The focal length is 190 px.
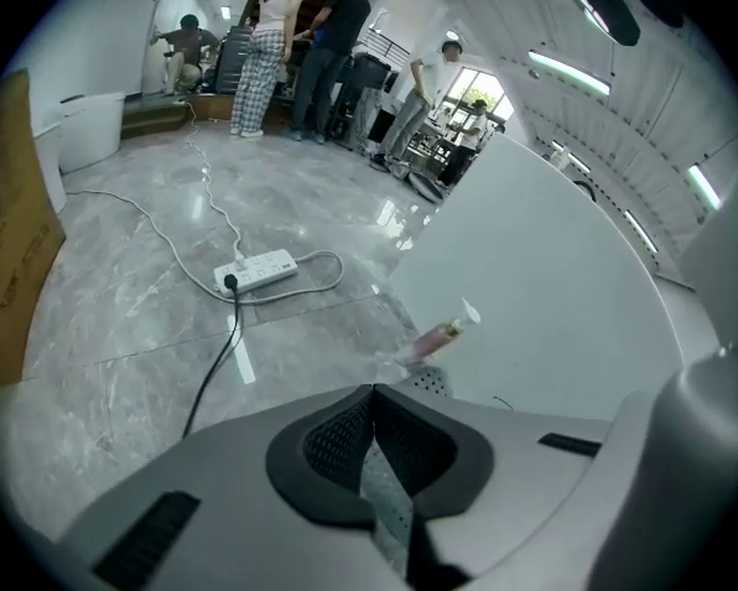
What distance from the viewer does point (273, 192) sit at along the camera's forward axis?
75.0 cm

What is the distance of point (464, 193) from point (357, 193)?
83.6cm

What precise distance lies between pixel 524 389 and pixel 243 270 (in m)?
0.773

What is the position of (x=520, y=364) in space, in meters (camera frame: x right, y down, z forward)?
(0.356, 0.163, 0.350)

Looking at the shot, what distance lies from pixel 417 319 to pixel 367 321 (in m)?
0.175

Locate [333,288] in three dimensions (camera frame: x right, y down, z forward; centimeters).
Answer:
(-10.9, -2.3, 57.0)

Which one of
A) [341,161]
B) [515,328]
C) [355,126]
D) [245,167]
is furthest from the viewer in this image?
[355,126]

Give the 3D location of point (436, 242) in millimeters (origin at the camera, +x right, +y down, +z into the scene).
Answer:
(192, -152, 503)

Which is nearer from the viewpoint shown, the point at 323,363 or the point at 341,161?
the point at 323,363

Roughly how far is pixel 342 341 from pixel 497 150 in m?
0.604

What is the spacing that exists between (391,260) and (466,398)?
23.02 inches

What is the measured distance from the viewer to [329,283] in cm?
57.6

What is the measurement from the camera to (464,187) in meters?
0.401

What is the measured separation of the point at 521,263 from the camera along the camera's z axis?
33.0cm

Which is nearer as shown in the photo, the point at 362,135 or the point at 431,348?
the point at 431,348

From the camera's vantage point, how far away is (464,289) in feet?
1.487

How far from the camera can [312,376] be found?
39.4 cm

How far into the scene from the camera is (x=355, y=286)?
2.011 feet

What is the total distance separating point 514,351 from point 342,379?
0.414m

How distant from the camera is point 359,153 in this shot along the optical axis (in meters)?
1.899

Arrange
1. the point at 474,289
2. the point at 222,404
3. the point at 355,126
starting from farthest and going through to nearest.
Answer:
the point at 355,126, the point at 474,289, the point at 222,404

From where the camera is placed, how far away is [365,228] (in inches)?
33.96

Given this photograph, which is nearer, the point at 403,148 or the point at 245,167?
the point at 245,167
